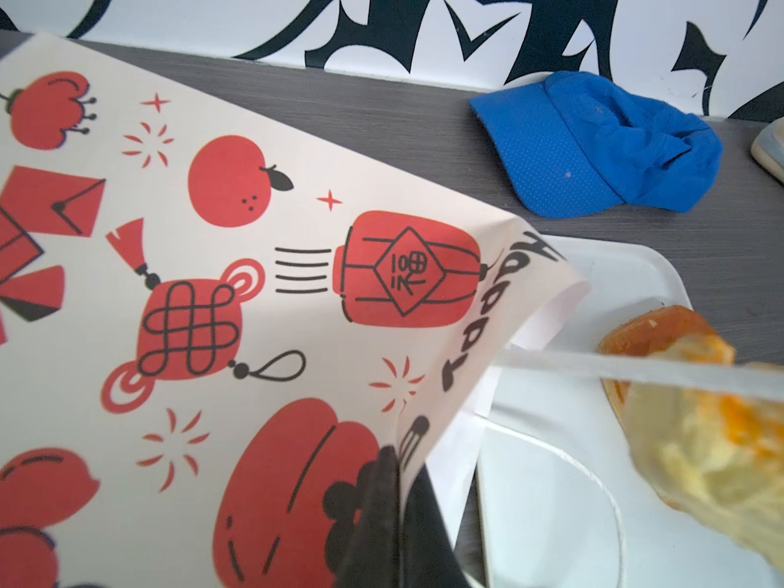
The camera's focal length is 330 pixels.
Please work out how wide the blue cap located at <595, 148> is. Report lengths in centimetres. Roughly 14.3 centimetres.
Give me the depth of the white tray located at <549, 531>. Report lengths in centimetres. Roughly 21.2 centimetres.
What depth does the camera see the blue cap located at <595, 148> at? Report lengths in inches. Roughly 12.3 inches.
